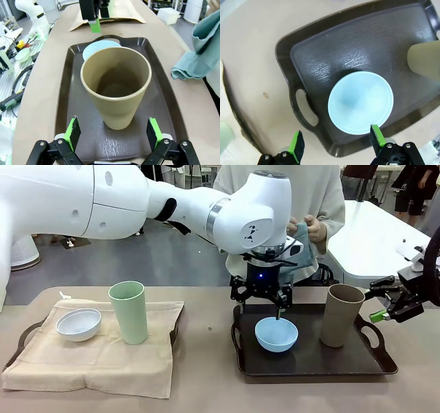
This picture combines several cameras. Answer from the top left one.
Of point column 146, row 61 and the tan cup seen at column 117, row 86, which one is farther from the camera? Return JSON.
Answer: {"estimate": "tan cup seen at column 117, row 86"}
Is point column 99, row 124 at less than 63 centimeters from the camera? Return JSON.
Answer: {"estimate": true}
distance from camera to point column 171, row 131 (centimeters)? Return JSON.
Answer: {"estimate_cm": 24.8}
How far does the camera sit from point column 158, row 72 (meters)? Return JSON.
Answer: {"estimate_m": 0.338}
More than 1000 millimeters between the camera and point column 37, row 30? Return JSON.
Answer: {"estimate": false}
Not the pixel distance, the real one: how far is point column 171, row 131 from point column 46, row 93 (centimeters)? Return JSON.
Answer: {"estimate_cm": 35.1}
